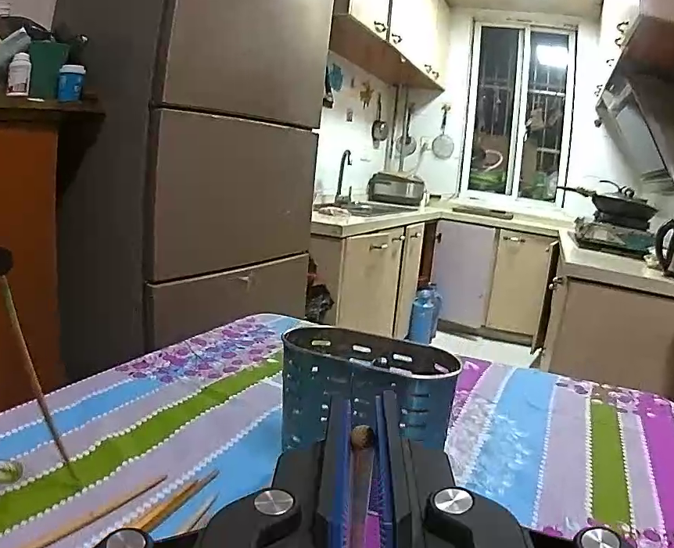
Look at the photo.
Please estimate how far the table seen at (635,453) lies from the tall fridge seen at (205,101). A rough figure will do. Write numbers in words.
Ninety-six centimetres
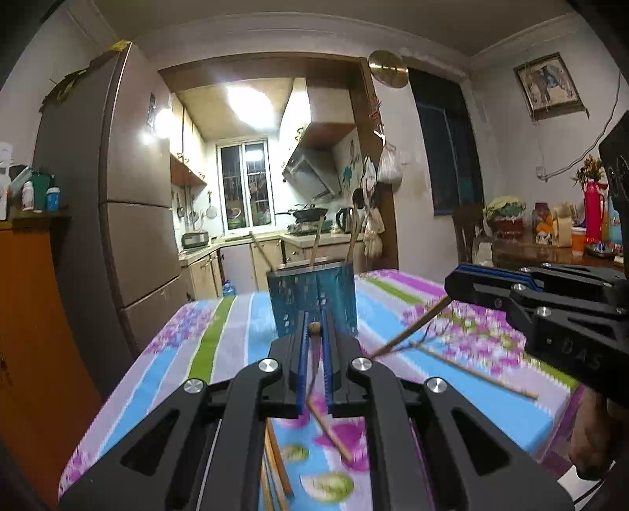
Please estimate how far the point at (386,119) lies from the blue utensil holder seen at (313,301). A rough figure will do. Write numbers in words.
One hundred fifty-two centimetres
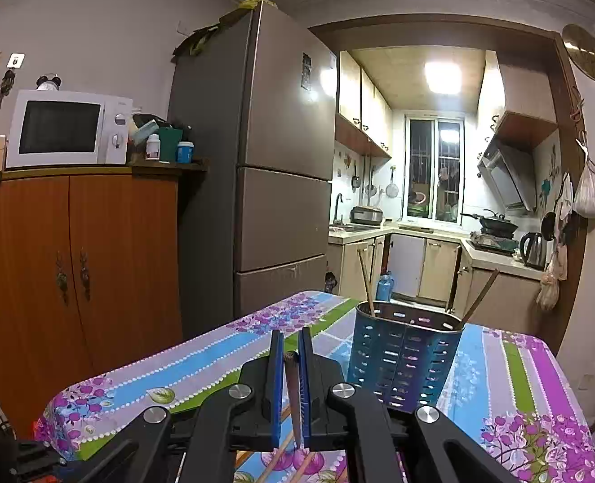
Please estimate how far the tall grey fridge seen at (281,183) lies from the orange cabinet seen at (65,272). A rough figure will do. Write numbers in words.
Seventy-nine centimetres
